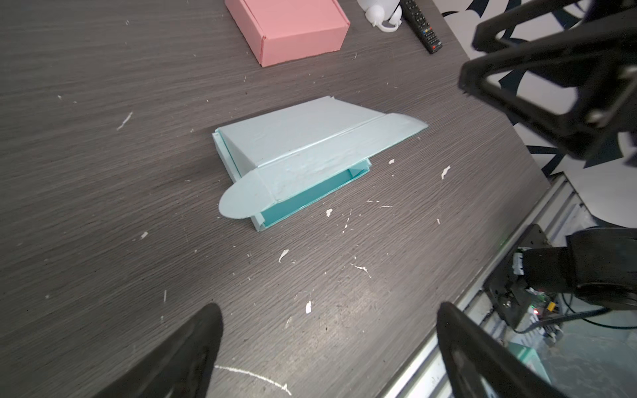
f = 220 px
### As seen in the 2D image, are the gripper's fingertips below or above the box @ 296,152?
below

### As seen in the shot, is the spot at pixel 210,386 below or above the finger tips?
below

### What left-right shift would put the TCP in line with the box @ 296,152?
left: 2.1 cm

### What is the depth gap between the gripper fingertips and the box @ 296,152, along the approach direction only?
10.3 cm

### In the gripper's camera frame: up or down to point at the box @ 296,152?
up

